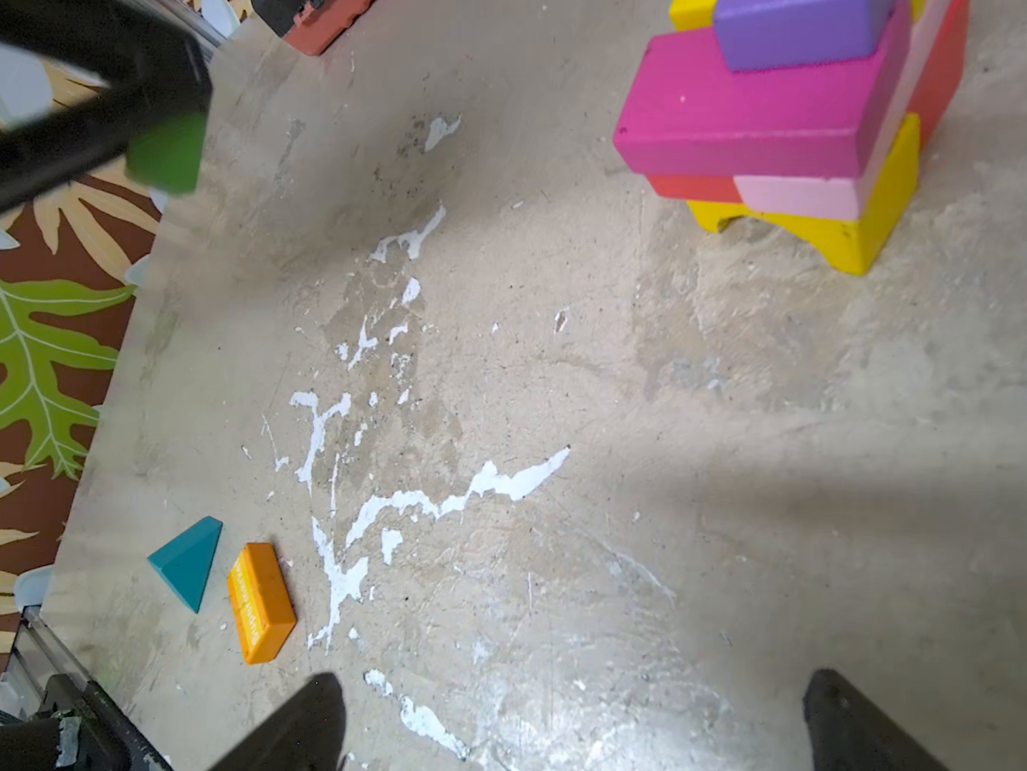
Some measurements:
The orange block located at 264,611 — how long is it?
Approximately 61 mm.
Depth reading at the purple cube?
Approximately 96 mm.
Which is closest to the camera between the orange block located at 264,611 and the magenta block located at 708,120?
The magenta block.
